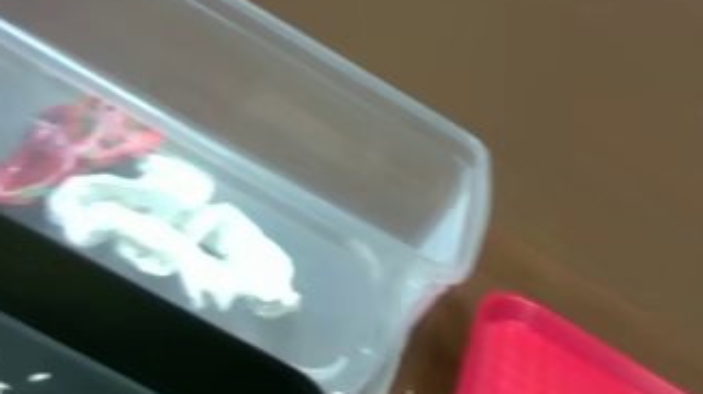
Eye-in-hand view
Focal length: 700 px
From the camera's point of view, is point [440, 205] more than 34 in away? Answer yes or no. No
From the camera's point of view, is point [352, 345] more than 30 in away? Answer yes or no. No
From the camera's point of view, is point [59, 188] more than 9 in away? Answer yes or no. Yes
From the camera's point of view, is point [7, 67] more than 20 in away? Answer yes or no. No
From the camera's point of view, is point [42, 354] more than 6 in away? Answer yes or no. Yes
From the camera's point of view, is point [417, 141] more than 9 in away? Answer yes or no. Yes
